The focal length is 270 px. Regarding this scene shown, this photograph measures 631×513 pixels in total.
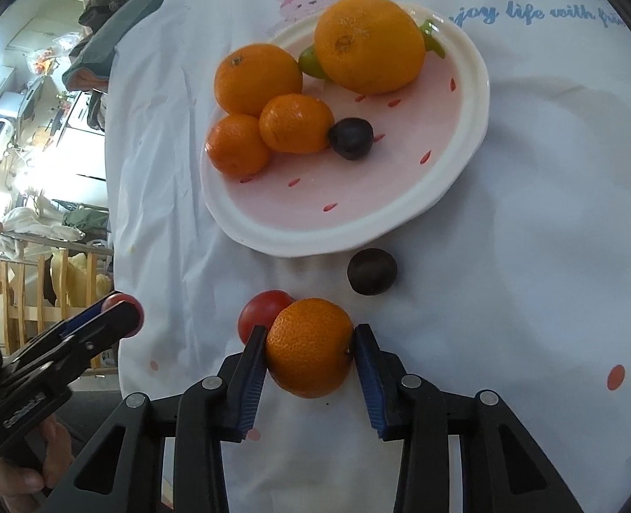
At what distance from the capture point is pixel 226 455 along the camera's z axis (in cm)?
14.6

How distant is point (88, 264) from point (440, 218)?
166.2cm

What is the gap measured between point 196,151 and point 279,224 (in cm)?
13.3

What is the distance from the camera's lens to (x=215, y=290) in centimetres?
17.6

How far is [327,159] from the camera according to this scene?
0.154m

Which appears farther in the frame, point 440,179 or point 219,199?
point 219,199

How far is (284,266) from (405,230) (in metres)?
0.074

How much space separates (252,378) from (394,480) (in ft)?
0.306

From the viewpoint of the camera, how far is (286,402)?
0.138m

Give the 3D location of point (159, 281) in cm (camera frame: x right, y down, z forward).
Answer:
(-14.2, 2.2, 21.2)

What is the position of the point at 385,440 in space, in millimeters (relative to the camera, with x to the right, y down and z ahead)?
(21, 53, 62)

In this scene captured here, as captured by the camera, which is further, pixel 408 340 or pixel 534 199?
pixel 408 340

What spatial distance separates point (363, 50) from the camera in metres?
0.100

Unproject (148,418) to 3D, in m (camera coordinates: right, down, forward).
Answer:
(-0.051, 0.049, 0.058)

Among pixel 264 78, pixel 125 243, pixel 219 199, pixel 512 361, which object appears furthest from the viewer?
pixel 125 243

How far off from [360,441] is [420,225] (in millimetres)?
111

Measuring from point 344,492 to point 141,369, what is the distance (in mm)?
223

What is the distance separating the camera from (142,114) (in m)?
0.300

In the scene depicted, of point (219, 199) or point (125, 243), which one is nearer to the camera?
point (219, 199)

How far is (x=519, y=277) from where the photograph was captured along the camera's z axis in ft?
0.273

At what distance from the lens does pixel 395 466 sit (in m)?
0.097

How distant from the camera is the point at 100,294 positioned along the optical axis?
1.301 m

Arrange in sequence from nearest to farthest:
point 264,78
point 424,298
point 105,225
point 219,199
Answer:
point 424,298 < point 264,78 < point 219,199 < point 105,225
